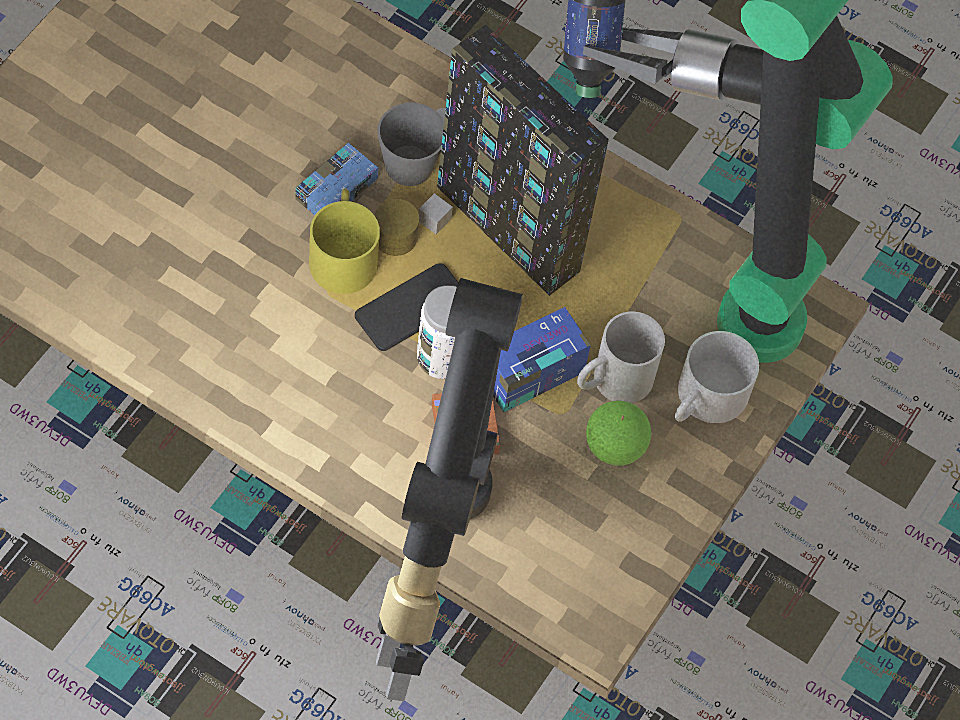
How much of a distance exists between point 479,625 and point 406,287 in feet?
2.569

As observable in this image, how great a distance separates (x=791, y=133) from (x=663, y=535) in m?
0.559

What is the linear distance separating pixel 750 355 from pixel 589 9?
51.0 cm

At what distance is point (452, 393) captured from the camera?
2760 millimetres

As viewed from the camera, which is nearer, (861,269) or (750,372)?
(750,372)

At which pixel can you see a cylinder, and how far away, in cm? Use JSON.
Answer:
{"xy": [397, 226], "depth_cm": 331.4}

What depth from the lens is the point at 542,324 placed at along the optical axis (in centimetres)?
323.0

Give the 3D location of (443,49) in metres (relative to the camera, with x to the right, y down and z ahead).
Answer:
(-0.063, -0.533, 4.403)

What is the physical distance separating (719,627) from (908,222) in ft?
2.686

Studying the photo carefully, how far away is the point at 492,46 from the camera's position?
312.3cm

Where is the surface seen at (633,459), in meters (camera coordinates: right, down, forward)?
(0.191, 0.124, 3.194)

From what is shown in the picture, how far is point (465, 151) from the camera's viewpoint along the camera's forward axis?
3.267 metres

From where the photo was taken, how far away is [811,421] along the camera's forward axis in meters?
4.120

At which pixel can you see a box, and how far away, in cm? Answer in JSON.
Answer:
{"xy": [337, 179], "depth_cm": 336.2}

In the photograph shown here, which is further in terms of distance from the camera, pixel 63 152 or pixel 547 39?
pixel 547 39

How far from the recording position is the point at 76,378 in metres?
4.060

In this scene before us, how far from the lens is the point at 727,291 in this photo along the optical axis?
10.904ft

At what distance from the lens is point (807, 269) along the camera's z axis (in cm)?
319.3

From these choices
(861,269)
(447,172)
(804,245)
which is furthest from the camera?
(861,269)
